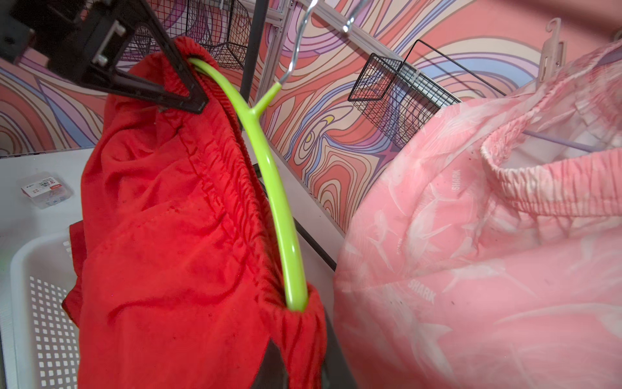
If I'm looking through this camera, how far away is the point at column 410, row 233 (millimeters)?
roughly 306 mm
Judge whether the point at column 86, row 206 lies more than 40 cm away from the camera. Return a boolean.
false
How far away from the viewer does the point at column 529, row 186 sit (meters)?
roughly 0.171 m
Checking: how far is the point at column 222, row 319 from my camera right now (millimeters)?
roughly 109 mm
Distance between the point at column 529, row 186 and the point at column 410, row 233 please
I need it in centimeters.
roughly 14.9 cm
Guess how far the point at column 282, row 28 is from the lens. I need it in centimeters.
roughly 72.6 cm
